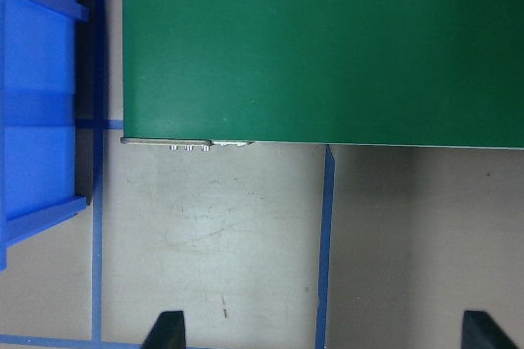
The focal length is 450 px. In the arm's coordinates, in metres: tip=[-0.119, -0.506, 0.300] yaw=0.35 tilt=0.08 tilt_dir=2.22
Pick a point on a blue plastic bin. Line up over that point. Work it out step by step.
Blue plastic bin: pixel (31, 13)
Spot straight below the gripper: (314, 200)
Offset right in the image ≈ -0.229 m
Offset up in the image ≈ 0.172 m
Image right, in the arm's axes = (cos(yaw), sin(yaw)) = (cos(0.35), sin(0.35)) = (0.939, 0.343)
Image up, in the arm's axes = (-sin(yaw), cos(yaw)) = (-0.343, 0.939)
Move = offset right × image right + offset up × image up = -0.229 × (0.939, 0.343) + 0.172 × (-0.343, 0.939) = (-0.274, 0.083) m
Goal = tip + move = (-0.119, -0.506) + (-0.274, 0.083) = (-0.393, -0.423) m
Length of the move = √((-0.274)² + 0.083²) = 0.286 m
Lined up before the move (within 0.02 m)? 0.286 ≥ 0.02, so no
